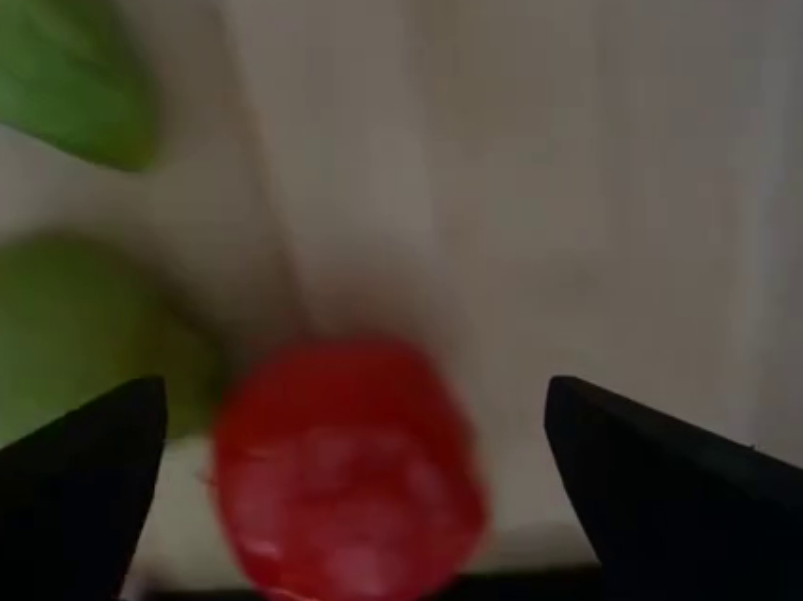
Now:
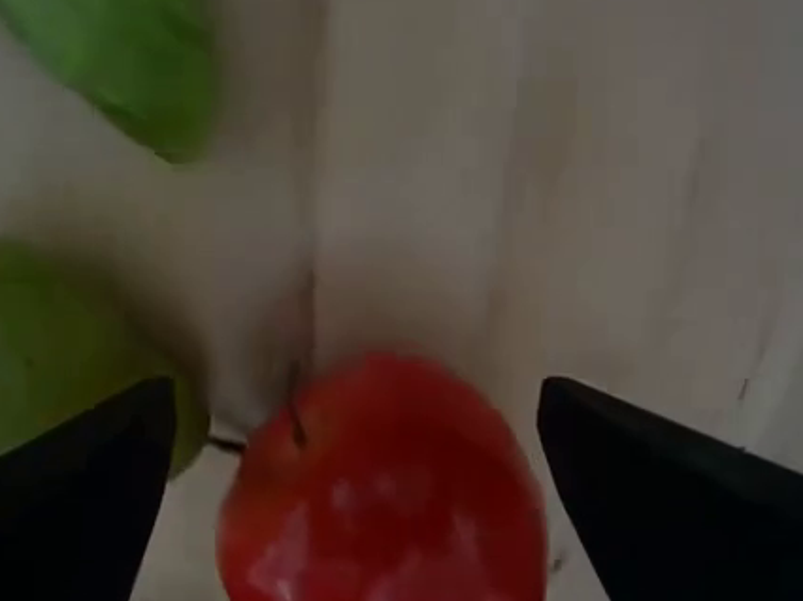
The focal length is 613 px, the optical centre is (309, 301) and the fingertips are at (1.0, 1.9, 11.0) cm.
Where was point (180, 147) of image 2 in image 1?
[132, 160]
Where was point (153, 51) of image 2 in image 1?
[71, 90]
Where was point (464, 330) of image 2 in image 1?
[427, 286]
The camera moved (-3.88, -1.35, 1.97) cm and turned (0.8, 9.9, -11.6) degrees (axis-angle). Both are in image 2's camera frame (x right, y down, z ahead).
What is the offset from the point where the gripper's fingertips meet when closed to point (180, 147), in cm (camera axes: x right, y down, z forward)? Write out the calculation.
Same point in image 1: (132, 160)
Lens distortion: small
With the camera's turn undone = (132, 160) rotated by (-0.8, -9.9, 11.6) degrees = (46, 114)
Shift in x = 46 - 180 = -134 px
Pixels from centre = 46 - 309 = -263 px
Depth = (focal length * move right - pixels from centre * move ahead) / shift = (613 * (-3.88) - (-263) * 1.97) / (-134) = (-2378.44 - (-518.11)) / (-134) = -1860.33 / (-134) = 13.9 cm
Right of the camera = (x - centre x) * depth / focal length = (180 - 309) * 13.9 / 613 = -2.9 cm
Down from the camera = (y - centre y) * depth / focal length = (147 - 301) * 13.9 / 613 = -3.5 cm
From the fingertips = (right, down, depth) - fingertips = (-2.9, -3.5, 13.9) - (1.0, 1.9, 11.0) = (-3.9, -5.4, 2.9) cm
Is that point where the fingertips would close? no
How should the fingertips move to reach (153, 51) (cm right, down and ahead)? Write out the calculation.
Same point in image 1: (71, 90)
Lens distortion: small
With the camera's turn undone = (71, 90) rotated by (-0.8, -9.9, 11.6) degrees = (-6, 25)
Shift in x = -6 - 153 = -159 px
Pixels from centre = -6 - 309 = -315 px
Depth = (focal length * move right - pixels from centre * move ahead) / shift = (613 * (-3.88) - (-315) * 1.97) / (-159) = (-2378.44 - (-620.55)) / (-159) = -1757.89 / (-159) = 11.1 cm
Right of the camera = (x - centre x) * depth / focal length = (153 - 309) * 11.1 / 613 = -2.8 cm
Down from the camera = (y - centre y) * depth / focal length = (51 - 301) * 11.1 / 613 = -4.5 cm
From the fingertips = (right, down, depth) - fingertips = (-2.8, -4.5, 11.1) - (1.0, 1.9, 11.0) = (-3.8, -6.4, 0.1) cm
Is that point where the fingertips would close? no
